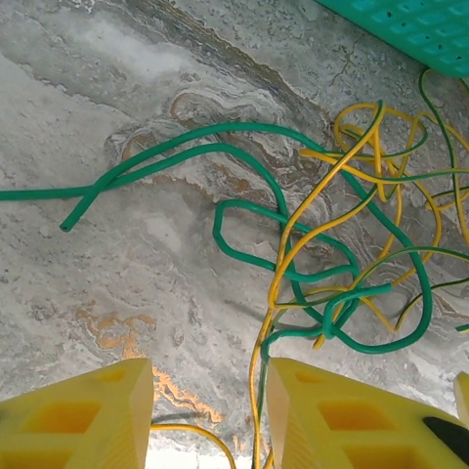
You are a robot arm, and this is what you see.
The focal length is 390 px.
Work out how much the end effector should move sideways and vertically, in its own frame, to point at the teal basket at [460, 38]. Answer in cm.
right 9.9 cm; up 7.7 cm
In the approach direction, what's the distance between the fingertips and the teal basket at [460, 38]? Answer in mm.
102 mm
